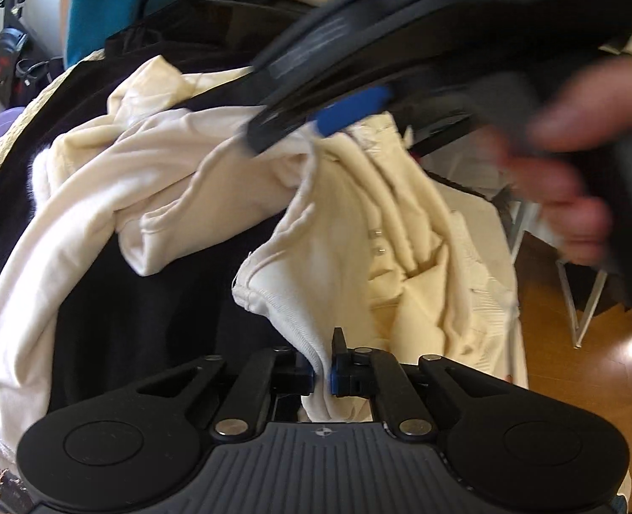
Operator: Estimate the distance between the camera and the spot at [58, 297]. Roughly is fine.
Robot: Roughly 0.16 m from the viewpoint.
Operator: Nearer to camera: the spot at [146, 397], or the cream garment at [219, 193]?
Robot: The spot at [146, 397] is nearer the lens.
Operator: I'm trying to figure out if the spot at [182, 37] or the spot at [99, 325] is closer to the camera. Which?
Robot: Should be the spot at [99, 325].
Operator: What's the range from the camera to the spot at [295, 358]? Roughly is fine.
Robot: Maybe 0.11 m.
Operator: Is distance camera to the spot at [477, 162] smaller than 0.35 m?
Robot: No.
